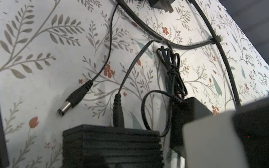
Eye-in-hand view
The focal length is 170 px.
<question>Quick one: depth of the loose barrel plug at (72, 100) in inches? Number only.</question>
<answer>4.7</answer>
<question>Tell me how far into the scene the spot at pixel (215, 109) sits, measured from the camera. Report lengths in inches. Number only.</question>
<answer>11.0</answer>
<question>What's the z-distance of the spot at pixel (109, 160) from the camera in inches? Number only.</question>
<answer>3.9</answer>
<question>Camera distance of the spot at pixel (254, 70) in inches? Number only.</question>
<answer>19.0</answer>
